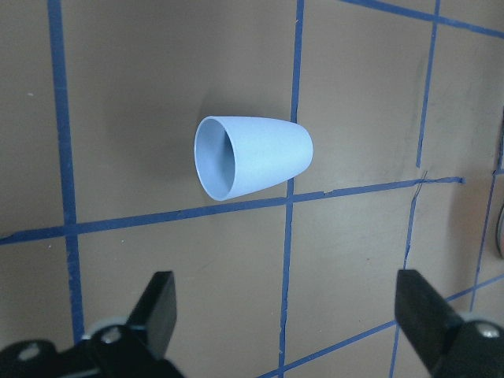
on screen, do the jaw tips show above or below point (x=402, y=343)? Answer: above
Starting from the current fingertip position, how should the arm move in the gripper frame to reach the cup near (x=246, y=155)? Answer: left 2.6 cm / up 3.2 cm / forward 17.3 cm
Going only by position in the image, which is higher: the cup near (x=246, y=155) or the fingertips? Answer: the cup near (x=246, y=155)
